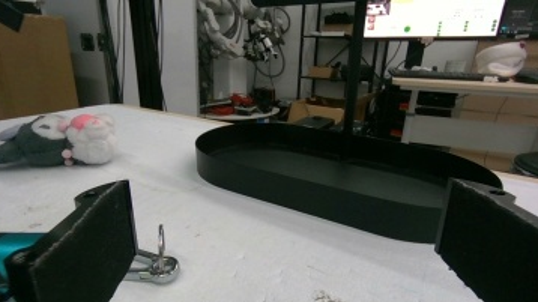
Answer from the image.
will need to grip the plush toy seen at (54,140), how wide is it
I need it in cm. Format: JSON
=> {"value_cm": 5.5}
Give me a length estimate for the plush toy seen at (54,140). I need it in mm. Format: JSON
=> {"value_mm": 121}
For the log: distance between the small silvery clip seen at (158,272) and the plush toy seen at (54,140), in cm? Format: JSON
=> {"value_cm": 23.8}
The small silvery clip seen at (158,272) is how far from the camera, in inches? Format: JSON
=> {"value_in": 7.5}
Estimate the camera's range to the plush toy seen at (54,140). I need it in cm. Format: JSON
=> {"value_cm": 34.4}
